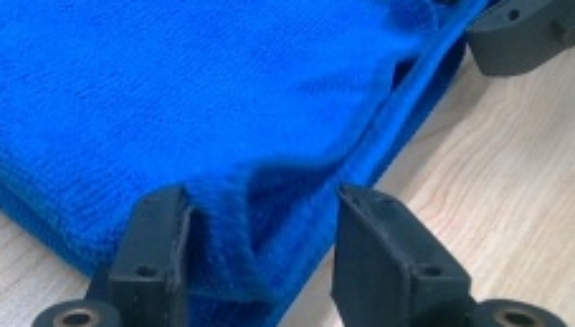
For the point at (388, 31) versus the cloth at (150, 59), closer to the camera is the cloth at (150, 59).
The distance from the camera to the point at (507, 110) is 20.3 centimeters.
The vector from the cloth at (150, 59) to the point at (507, 110) has a length of 12.3 centimeters.
